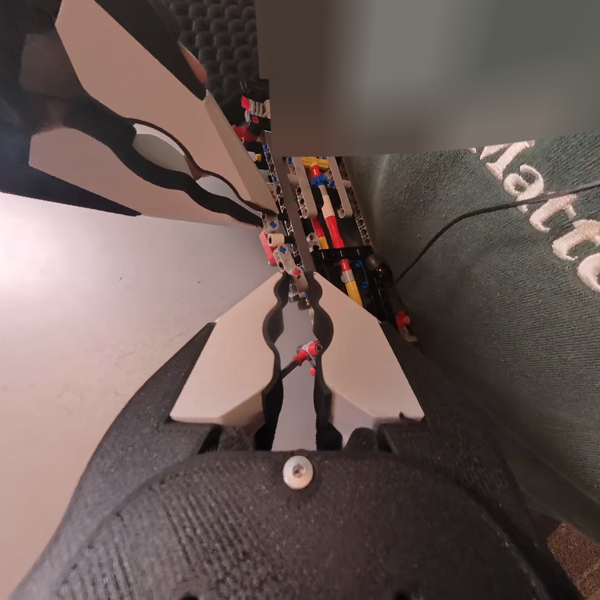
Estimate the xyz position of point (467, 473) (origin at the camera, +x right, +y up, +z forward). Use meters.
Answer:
(0.036, -0.037, 0.054)

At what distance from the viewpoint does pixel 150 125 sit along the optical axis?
10.1 centimetres

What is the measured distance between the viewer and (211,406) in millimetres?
66

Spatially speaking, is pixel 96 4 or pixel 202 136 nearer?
pixel 96 4

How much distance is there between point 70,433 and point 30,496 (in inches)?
1.64

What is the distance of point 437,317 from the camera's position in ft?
0.474

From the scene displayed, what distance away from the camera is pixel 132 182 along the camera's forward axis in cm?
11.3

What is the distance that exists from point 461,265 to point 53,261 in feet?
0.919

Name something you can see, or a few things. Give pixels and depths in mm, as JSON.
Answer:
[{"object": "lego model", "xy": [327, 227], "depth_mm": 179}, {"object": "pale worktop", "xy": [97, 307], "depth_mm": 195}]

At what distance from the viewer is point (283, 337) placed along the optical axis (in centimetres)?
21.3

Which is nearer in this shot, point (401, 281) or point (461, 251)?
point (461, 251)

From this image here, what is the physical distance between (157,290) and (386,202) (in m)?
0.183

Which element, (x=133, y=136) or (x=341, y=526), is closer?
(x=341, y=526)

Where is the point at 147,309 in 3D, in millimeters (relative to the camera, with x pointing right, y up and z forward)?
(-121, -7, 201)

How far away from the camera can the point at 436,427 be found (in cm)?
6.2

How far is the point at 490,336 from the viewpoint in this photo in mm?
116

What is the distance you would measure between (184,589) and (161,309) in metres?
0.194

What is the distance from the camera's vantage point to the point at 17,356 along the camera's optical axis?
18.1 cm
